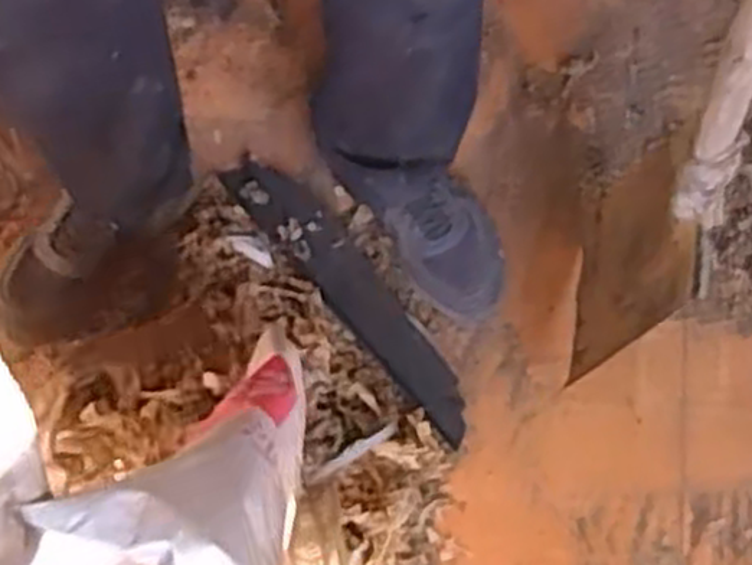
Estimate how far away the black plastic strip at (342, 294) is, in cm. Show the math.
Edge pixels: (239, 166), (466, 427)
Real size ≈ 36.0 cm
Size in the image = √((466 − 239)² + (427 − 166)²) = 346 px
Focal length ≈ 1070 px
Distance from the camera = focal length × real size / size in the image = 1070 × 36.0 / 346 = 111.3 cm
